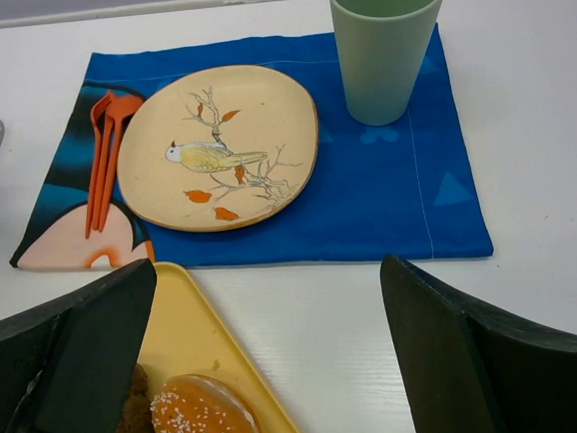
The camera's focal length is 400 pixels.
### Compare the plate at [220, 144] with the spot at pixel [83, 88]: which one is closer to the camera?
It looks like the plate at [220, 144] is nearer.

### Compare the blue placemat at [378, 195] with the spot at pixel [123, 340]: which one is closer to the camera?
It looks like the spot at pixel [123, 340] is nearer.

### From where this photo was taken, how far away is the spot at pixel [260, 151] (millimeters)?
383 millimeters.

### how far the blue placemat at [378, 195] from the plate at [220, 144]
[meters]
The distance is about 0.164 meters.

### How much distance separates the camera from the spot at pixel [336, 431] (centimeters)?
26.8 centimeters.

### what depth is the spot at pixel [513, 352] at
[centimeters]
Its depth is about 6.2 centimeters.

